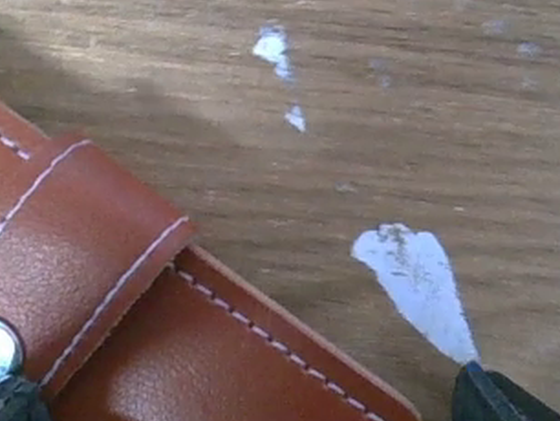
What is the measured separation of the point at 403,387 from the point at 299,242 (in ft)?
0.081

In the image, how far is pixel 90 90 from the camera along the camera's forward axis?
101 millimetres

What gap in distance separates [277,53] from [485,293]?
4.2 centimetres

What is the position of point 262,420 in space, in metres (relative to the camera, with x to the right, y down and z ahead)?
(-0.002, 0.026, 0.091)

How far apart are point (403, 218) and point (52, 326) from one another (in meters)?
0.047

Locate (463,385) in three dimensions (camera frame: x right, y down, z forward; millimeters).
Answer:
(24, 23, 96)

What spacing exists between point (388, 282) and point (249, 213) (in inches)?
0.83

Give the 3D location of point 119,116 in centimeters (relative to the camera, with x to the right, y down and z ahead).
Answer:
(-2.3, -1.3, 10.1)

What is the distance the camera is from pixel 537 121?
0.298ft

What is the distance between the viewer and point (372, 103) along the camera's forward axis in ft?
0.308

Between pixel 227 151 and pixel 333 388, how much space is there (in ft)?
0.113

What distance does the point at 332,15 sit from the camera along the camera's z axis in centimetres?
9.3

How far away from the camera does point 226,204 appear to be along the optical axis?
10.0cm

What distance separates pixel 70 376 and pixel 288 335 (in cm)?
2.7

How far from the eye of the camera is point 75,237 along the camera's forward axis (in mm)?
87

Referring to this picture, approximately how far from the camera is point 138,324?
92 mm

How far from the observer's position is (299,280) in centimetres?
10.1

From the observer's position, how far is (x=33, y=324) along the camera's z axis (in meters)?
0.089
